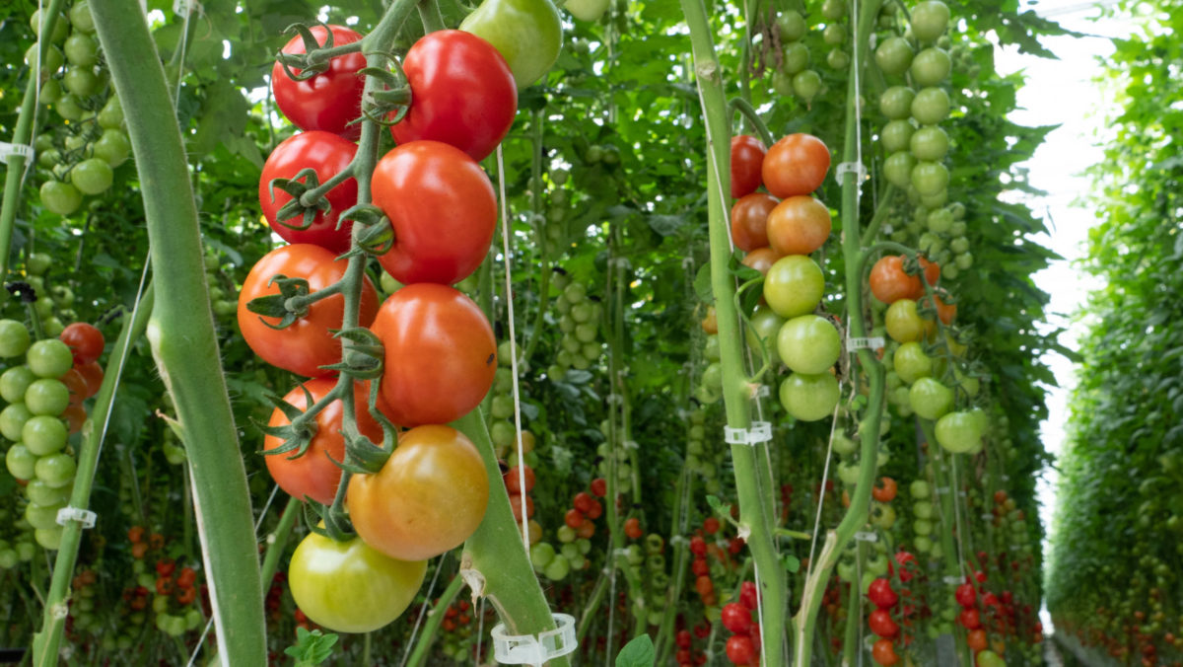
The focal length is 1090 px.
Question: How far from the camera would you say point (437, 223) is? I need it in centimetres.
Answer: ~53.2 centimetres.

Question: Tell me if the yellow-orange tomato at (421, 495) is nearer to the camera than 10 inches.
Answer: No.

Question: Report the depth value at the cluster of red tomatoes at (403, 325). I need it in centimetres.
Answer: ~52.3 centimetres.

